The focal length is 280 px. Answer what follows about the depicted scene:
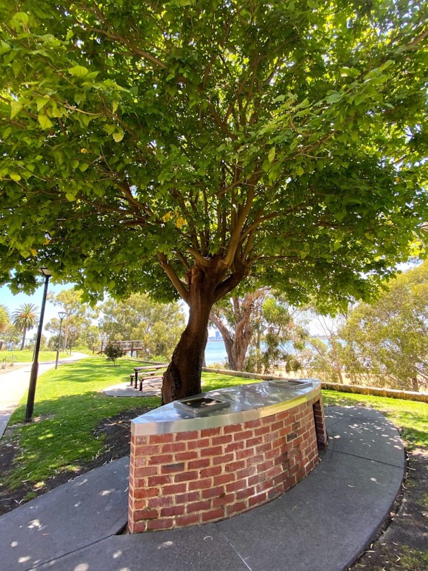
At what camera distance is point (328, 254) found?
5496 millimetres

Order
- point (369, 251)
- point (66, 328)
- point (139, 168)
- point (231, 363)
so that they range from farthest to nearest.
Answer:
point (66, 328), point (231, 363), point (369, 251), point (139, 168)

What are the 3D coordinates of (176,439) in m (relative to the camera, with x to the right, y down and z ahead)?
(-0.31, 1.28, 2.36)

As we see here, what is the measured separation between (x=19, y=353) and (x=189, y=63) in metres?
33.1

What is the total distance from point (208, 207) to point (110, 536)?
5.40m

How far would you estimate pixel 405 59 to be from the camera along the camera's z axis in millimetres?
3230

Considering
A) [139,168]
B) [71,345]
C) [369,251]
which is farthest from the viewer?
[71,345]

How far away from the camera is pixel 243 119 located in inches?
175

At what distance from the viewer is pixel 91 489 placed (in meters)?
3.03

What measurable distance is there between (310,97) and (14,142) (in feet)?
11.8

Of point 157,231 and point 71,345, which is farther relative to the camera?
point 71,345

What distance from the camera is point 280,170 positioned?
3037 mm

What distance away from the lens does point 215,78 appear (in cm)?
396

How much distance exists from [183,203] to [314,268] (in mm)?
3475

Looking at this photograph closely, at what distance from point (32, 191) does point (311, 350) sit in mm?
15052

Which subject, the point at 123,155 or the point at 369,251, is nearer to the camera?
the point at 123,155

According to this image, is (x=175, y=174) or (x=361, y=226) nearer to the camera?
(x=175, y=174)

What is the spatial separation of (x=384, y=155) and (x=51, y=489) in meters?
6.90

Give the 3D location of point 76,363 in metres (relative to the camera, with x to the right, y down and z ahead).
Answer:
(-9.57, 5.41, 19.67)

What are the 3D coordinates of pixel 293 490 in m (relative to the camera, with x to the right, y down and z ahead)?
(0.80, 2.05, 2.83)

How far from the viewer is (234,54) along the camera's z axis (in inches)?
174

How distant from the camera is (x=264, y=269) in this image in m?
7.83

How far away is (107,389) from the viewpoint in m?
9.38
